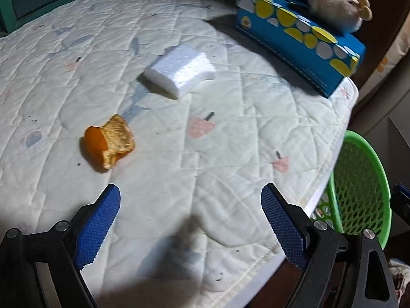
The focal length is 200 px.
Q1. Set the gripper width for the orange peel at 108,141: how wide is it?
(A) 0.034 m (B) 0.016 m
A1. A

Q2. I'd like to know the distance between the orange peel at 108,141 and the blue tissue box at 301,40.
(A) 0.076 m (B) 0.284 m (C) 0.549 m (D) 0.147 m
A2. B

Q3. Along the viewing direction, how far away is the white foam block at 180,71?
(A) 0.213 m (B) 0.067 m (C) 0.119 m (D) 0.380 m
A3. A

